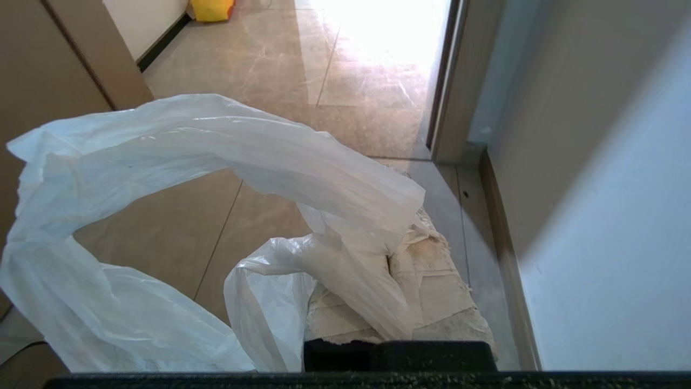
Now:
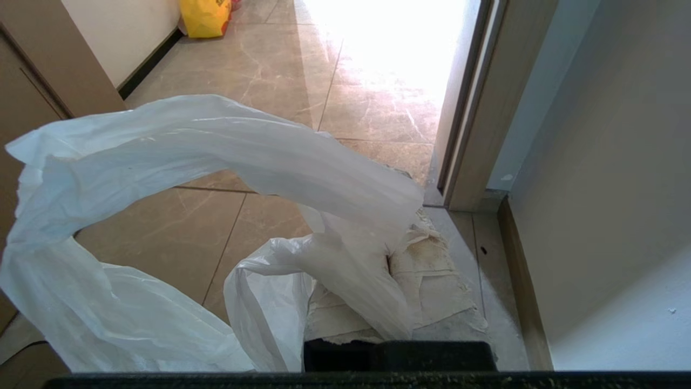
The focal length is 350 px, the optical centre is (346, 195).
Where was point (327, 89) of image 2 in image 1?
[327, 65]
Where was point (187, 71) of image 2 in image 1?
[196, 51]
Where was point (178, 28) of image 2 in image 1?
[186, 12]
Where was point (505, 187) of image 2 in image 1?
[484, 139]
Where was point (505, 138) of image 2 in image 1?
[482, 91]
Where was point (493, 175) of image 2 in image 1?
[472, 130]
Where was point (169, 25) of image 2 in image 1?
[179, 10]
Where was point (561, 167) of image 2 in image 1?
[526, 108]
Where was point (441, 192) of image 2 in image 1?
[429, 148]
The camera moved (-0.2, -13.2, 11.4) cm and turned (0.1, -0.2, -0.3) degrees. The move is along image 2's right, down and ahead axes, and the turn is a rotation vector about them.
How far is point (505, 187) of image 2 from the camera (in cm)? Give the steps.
Match in image 1: (484, 139)
Lens distortion: small
Corrected for the turn = (484, 139) rotated by (-0.1, 0.2, 0.3) degrees = (486, 140)
Parallax in y = 140 − 187 = -47 px
Pixels from centre = 140 − 195 = -55 px
Depth = (focal length × move down − pixels from centre × move ahead) ÷ parallax = (350 × (-13.2) − (-55) × 11.4) ÷ (-47) = (-4620 − (-627)) ÷ (-47) = -3993 ÷ (-47) = 85.0 cm
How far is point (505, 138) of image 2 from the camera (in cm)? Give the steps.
Match in image 1: (482, 91)
Lens distortion: small
Corrected for the turn = (482, 91) rotated by (-0.1, 0.2, 0.3) degrees = (484, 92)
Parallax in y = 92 − 138 = -46 px
Pixels from centre = 92 − 195 = -103 px
Depth = (focal length × move down − pixels from centre × move ahead) ÷ parallax = (350 × (-13.2) − (-103) × 11.4) ÷ (-46) = (-4620 − (-1174.2)) ÷ (-46) = -3445.8 ÷ (-46) = 74.9 cm
